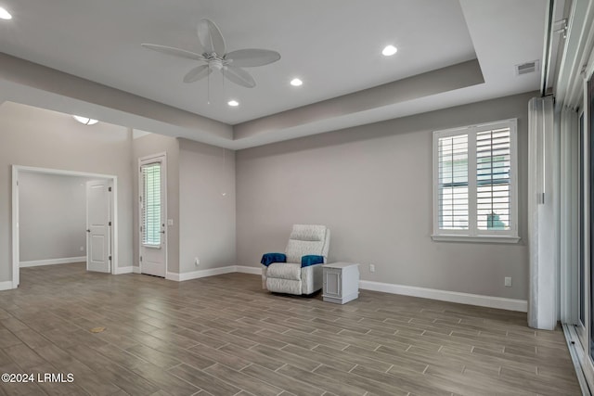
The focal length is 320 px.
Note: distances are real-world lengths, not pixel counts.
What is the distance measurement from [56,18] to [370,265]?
507 cm

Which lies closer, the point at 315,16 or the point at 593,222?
the point at 593,222

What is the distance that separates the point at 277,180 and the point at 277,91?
2.33m

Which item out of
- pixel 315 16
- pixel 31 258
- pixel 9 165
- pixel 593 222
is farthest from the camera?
pixel 31 258

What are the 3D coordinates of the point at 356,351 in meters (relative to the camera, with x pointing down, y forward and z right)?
(1.44, 2.99, 0.56)

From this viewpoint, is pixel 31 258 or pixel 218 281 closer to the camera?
pixel 218 281

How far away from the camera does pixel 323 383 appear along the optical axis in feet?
8.00

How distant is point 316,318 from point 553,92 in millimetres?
3774

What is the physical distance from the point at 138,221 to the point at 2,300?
2.78 meters

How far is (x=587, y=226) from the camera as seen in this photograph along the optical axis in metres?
2.65

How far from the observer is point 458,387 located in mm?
2373

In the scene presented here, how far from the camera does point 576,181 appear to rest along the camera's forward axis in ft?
11.6

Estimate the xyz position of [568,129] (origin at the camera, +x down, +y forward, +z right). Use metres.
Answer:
(-0.76, 3.54, 3.00)

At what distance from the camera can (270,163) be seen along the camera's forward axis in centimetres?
690

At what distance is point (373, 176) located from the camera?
5.40 m

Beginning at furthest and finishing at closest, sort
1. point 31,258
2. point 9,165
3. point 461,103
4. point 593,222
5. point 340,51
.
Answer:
point 31,258 → point 9,165 → point 461,103 → point 340,51 → point 593,222

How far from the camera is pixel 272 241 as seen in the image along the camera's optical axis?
6.84 m

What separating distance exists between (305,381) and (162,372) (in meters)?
1.18

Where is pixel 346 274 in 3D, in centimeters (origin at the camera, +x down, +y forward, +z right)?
(112, 470, 73)

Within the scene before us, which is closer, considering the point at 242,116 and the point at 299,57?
the point at 299,57

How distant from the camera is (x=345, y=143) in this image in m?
5.75

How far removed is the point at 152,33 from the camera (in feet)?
10.7

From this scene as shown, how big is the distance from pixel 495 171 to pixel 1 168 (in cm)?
805
